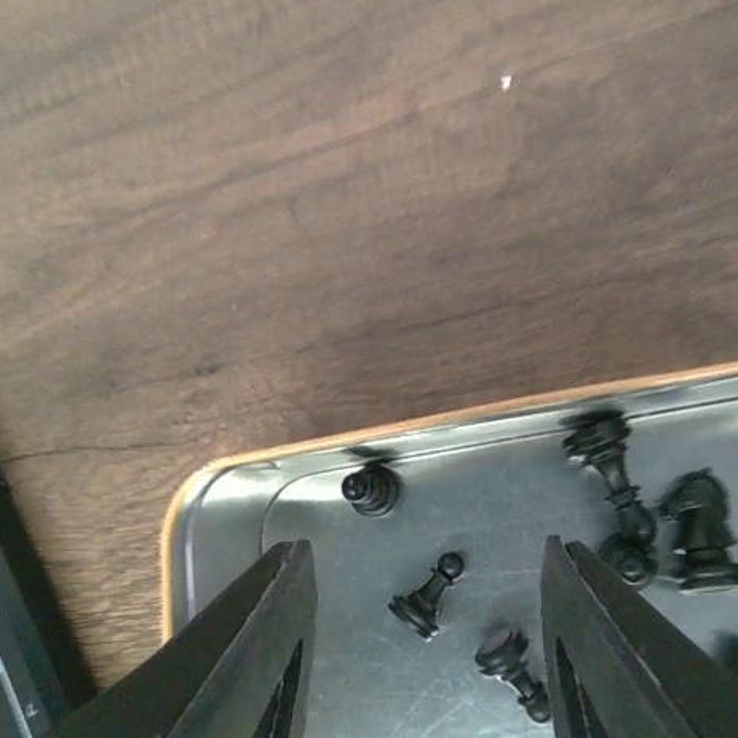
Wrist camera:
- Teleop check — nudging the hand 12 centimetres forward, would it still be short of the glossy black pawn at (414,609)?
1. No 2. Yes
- 1
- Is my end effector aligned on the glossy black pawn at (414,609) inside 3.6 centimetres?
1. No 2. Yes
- 1
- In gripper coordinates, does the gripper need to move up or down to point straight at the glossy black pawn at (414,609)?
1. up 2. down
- 2
